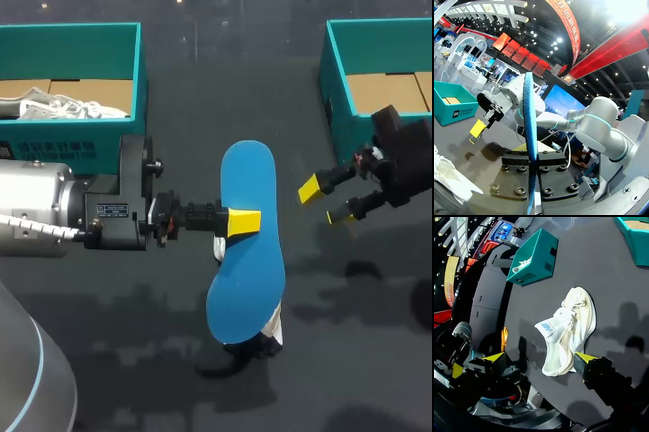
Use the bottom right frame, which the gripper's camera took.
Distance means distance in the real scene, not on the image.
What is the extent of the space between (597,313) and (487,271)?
2701mm

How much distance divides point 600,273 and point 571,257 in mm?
181

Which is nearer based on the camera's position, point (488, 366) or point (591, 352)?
point (488, 366)

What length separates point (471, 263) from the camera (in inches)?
148.70

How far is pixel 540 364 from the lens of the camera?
0.442m

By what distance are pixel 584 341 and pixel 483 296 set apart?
253.4cm

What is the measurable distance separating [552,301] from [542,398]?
2.711 feet

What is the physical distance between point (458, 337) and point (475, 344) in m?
2.474

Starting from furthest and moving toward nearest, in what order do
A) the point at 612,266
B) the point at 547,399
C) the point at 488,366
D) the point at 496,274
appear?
1. the point at 496,274
2. the point at 547,399
3. the point at 612,266
4. the point at 488,366

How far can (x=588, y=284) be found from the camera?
0.286 meters

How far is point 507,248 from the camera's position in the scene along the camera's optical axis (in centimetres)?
207.6

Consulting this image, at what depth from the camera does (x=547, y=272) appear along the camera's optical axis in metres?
0.426

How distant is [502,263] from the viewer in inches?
26.66

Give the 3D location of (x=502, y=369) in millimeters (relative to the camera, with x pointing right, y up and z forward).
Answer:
(-45, -54, 96)

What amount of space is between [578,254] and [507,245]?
2989 mm

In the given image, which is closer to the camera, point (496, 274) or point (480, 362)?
point (480, 362)

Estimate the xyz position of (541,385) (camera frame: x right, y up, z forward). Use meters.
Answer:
(0.000, -0.312, 0.416)

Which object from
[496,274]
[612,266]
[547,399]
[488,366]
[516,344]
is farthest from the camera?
[496,274]

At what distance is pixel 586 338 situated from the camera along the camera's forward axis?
272mm

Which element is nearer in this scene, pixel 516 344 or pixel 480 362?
pixel 480 362

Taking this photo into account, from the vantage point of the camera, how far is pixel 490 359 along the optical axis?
3.19 inches

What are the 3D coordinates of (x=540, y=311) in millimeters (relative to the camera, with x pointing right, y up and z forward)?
(-6, 69, 492)

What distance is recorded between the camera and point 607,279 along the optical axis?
22.8cm
